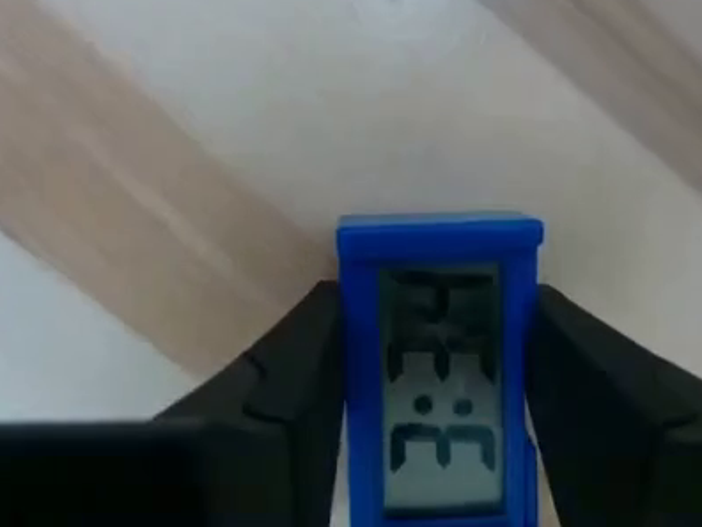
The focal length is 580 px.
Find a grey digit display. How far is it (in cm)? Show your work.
Pixel: (440, 302)
Opposite edges: (383, 393), (500, 390)
Size in pixels = sqrt((500 - 383)^2 + (393 - 390)^2) = 117 px
Actual size: about 2.0 cm
Distance from the camera = focal length * actual size / size in pixels = 580 * 2.0 / 117 = 9.9 cm
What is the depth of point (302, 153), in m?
0.110
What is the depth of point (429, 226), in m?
0.095
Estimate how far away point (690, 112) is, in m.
0.112
